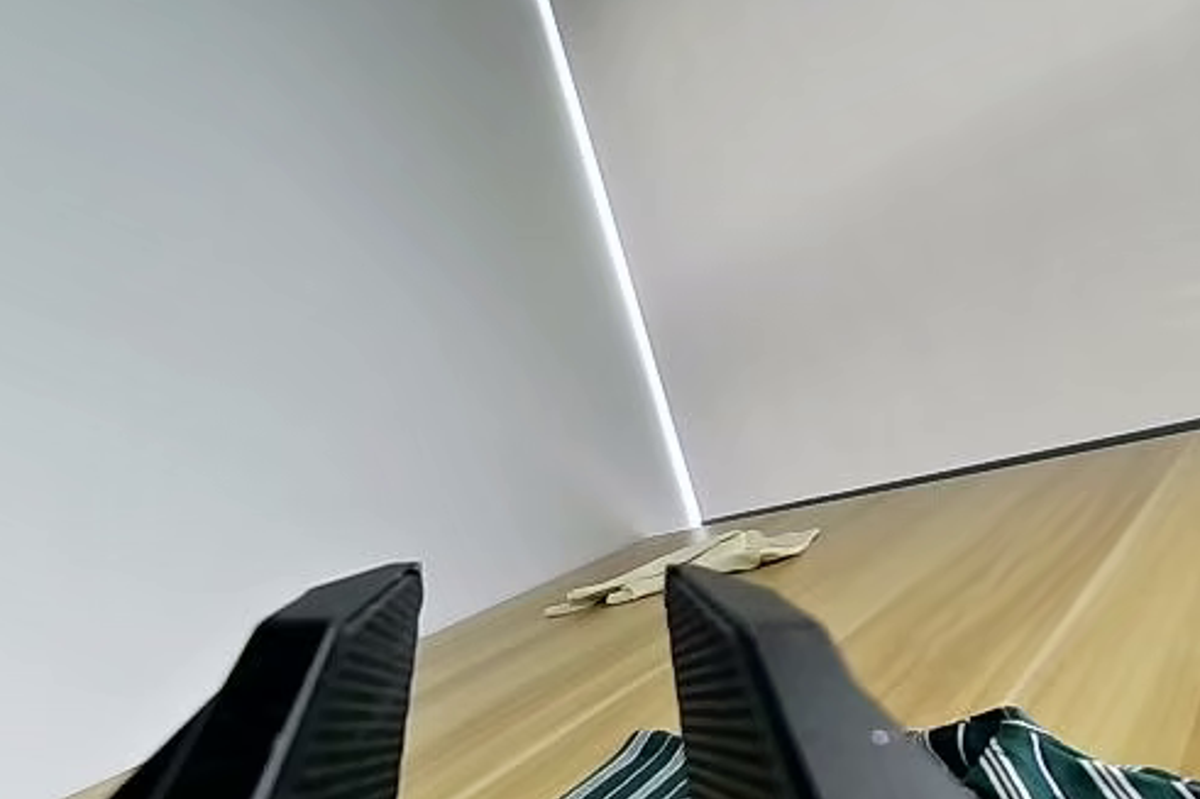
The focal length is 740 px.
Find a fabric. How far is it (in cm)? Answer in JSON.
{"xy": [736, 550], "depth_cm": 84.7}
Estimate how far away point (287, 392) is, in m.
0.815
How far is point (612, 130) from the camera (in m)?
1.102
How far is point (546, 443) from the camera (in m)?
1.029
